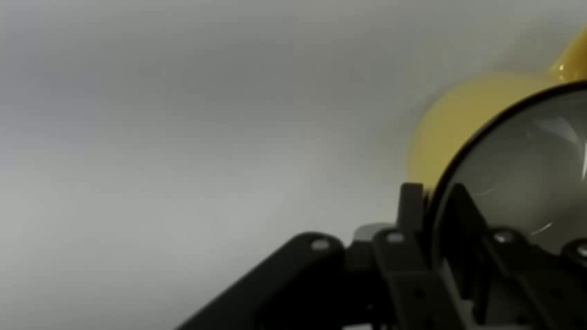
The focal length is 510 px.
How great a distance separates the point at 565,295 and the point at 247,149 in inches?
6.97

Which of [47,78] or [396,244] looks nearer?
[396,244]

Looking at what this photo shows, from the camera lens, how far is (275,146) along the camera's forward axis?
0.248 m

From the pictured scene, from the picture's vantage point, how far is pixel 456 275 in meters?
0.141

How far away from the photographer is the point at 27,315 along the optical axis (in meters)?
0.302

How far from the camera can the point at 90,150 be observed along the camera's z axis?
26.4cm

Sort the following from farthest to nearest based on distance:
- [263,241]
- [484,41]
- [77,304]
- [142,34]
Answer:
1. [77,304]
2. [263,241]
3. [142,34]
4. [484,41]

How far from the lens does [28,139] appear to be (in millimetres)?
268

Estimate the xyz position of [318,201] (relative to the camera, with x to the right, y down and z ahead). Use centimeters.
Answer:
(1.3, 1.8, 25.3)

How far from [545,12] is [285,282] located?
175mm

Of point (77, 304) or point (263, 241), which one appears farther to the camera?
point (77, 304)

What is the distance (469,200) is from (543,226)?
79mm

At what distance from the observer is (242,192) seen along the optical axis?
25.8 centimetres

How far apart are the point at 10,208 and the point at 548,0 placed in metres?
0.284

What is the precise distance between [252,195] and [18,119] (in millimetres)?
122

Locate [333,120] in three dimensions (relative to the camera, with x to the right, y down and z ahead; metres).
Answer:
(0.019, -0.021, 0.239)

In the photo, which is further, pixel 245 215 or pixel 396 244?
pixel 245 215

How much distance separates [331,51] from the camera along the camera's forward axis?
0.754 feet

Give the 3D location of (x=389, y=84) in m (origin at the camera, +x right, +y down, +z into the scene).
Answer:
(0.044, -0.037, 0.230)

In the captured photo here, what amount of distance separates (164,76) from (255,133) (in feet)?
0.164

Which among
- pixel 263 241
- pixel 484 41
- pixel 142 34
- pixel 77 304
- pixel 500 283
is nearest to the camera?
pixel 500 283

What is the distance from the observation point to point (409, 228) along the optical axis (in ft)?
0.435

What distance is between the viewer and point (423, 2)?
0.217m
